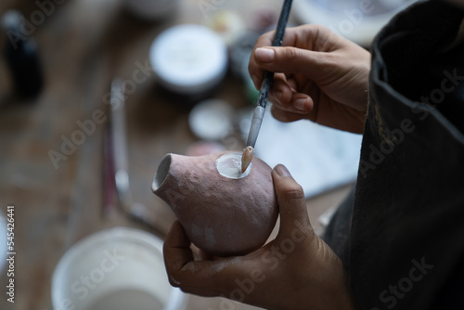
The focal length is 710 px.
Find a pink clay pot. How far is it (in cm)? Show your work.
Location: (219, 200)
Edge pixels: (158, 167), (272, 228)
Size in the image = sqrt((272 - 158)^2 + (228 - 167)^2) = 129 px
Actual size: about 9.6 cm
Depth = focal length * actual size / size in the image = 710 * 9.6 / 129 = 52.8 cm
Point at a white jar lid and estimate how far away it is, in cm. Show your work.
Location: (188, 58)
Edge pixels: (149, 55), (226, 62)
Size in the image = sqrt((226 - 149)^2 + (62 - 55)^2) = 77 px
Actual size: about 9.5 cm
Depth = focal length * actual size / size in the image = 710 * 9.5 / 77 = 87.6 cm
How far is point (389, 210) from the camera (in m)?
0.476
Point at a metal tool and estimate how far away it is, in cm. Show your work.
Location: (123, 157)
Edge pixels: (112, 81), (136, 220)
Size in the image = sqrt((136 - 112)^2 + (220 - 81)^2) = 141 px
Actual size: about 16.1 cm
Depth = focal length * actual size / size in the image = 710 * 16.1 / 141 = 81.1 cm
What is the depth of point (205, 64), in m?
0.860
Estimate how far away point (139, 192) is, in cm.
79.2
